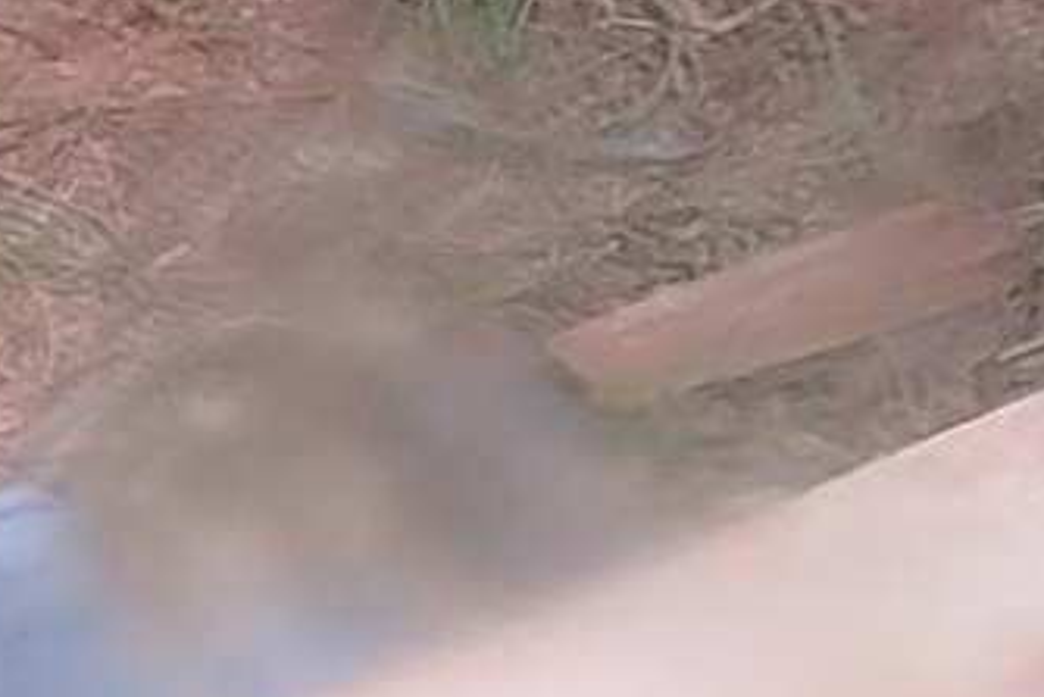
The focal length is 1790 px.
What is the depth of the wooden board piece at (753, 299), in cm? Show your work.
Edges: (569, 377), (1012, 230)
Real span ≈ 21.5 cm
Apparent span = √((1012 - 569)² + (377 - 230)²) = 467 px
Depth = focal length × real span / apparent span = 1790 × 21.5 / 467 = 82.4 cm
